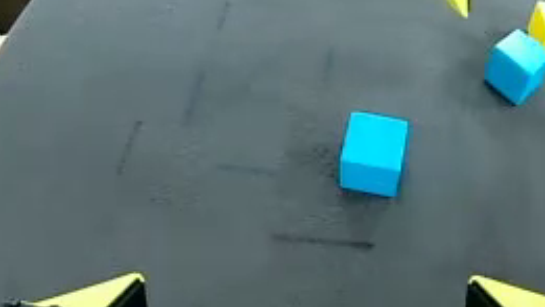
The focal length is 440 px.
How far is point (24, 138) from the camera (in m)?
0.27
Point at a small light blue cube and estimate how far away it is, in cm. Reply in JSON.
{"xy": [374, 138], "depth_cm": 21.8}
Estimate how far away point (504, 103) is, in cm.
26.0
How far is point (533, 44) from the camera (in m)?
0.25
